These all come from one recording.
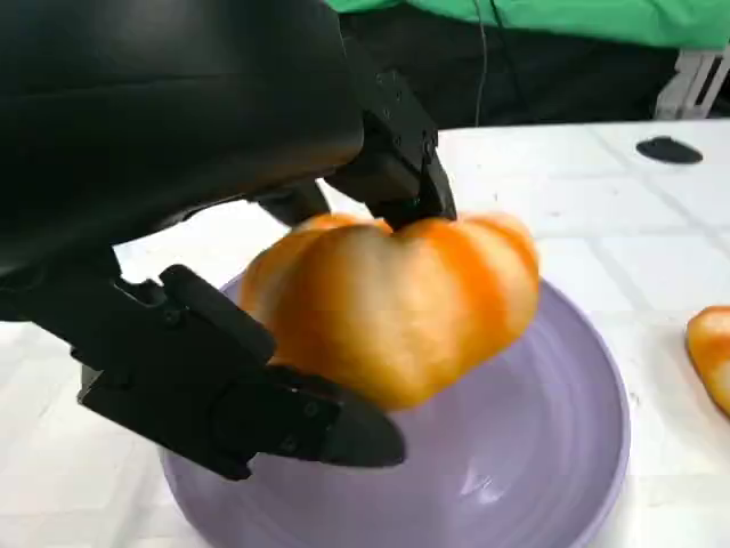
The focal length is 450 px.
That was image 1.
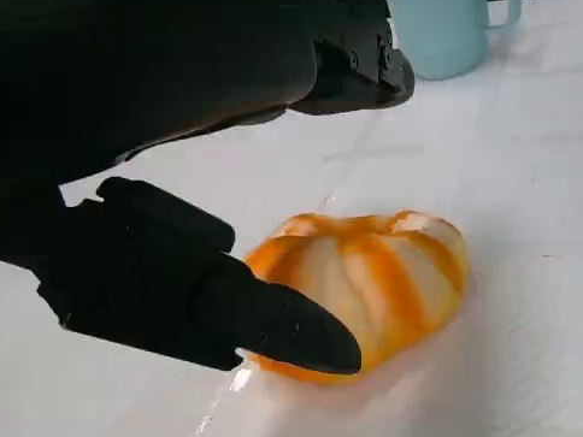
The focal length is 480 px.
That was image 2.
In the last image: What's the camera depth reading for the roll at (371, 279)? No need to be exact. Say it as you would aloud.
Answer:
Eighteen centimetres
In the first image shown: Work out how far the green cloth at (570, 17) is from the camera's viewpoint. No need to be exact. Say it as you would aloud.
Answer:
Fifty-eight centimetres
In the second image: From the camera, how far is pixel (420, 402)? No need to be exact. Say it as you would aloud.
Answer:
Eighteen centimetres
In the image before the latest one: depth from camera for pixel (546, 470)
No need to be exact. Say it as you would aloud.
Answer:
Eighteen centimetres
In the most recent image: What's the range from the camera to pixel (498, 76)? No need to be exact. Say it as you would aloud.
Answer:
Thirty-seven centimetres
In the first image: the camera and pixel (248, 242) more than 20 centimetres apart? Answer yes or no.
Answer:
Yes
